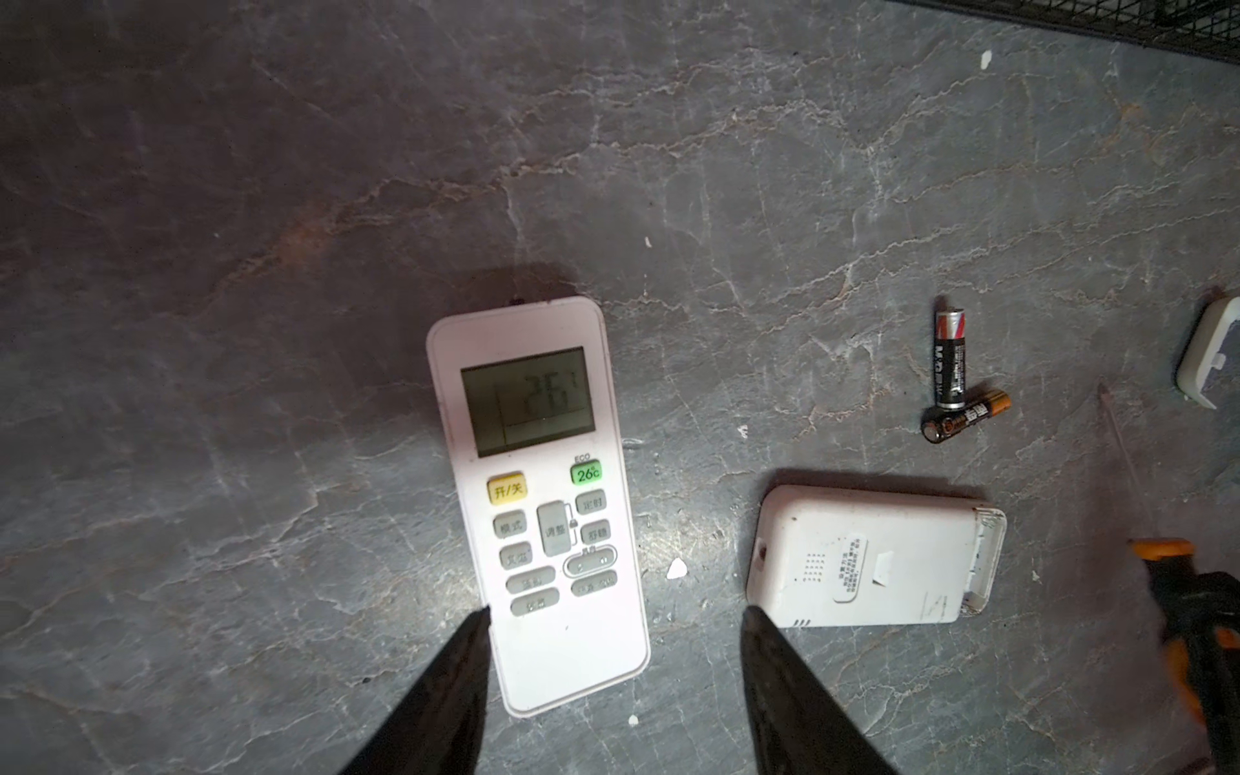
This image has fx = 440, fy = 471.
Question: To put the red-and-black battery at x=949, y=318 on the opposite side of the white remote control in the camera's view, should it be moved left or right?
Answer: Left

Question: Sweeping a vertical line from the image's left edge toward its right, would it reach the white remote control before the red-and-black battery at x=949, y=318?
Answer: Yes

